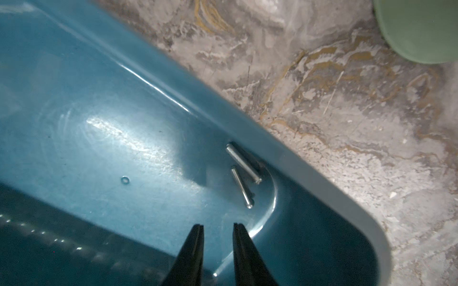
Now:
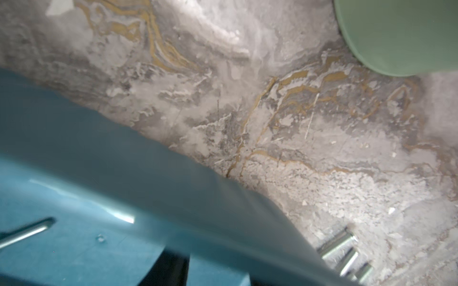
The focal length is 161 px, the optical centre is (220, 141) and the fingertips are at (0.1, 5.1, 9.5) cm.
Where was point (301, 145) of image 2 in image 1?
[319, 120]
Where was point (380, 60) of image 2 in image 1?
[409, 44]
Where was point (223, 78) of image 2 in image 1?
[257, 45]
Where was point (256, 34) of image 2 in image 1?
[293, 5]
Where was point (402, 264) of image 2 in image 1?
[394, 247]
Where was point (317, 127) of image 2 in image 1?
[337, 104]
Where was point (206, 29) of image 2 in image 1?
out of view
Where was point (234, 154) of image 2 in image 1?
[257, 121]
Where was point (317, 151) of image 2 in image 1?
[333, 128]
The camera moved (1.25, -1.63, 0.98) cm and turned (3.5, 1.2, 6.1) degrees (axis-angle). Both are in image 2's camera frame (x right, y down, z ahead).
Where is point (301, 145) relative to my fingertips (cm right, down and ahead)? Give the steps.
In image 1: (319, 120)
Lens distortion: small
With the camera's turn undone = (319, 120) rotated by (-3.5, -1.2, -6.1) degrees = (311, 120)
Shift in y = 120 - 145 = -25 px
Pixels from centre = 120 - 141 = -21 px
Depth = (focal length * move down - pixels from centre * move ahead) / shift = (161 * (-1.63) - (-21) * 0.98) / (-25) = (-262.43 - (-20.58)) / (-25) = -241.85 / (-25) = 9.7 cm
Right of the camera = (x - centre x) * depth / focal length = (301 - 220) * 9.7 / 161 = 4.9 cm
Down from the camera = (y - centre y) * depth / focal length = (145 - 141) * 9.7 / 161 = 0.2 cm
From the fingertips = (right, down, depth) - fingertips = (4.9, 0.2, 9.7) - (0.1, 5.1, 9.5) = (4.8, -4.9, 0.2) cm
Between the fingers? no
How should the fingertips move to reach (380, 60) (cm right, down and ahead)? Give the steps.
In image 1: (409, 44)
Lens distortion: small
With the camera's turn undone = (409, 44) rotated by (-3.5, -1.2, -6.1) degrees = (384, 41)
Shift in y = 41 - 60 = -19 px
Pixels from centre = 41 - 141 = -100 px
Depth = (focal length * move down - pixels from centre * move ahead) / shift = (161 * (-1.63) - (-100) * 0.98) / (-19) = (-262.43 - (-98)) / (-19) = -164.43 / (-19) = 8.7 cm
Right of the camera ≈ 8.8 cm
Down from the camera ≈ -4.1 cm
From the fingertips = (right, down, depth) - fingertips = (8.8, -4.1, 8.7) - (0.1, 5.1, 9.5) = (8.7, -9.2, -0.8) cm
Between the fingers? no
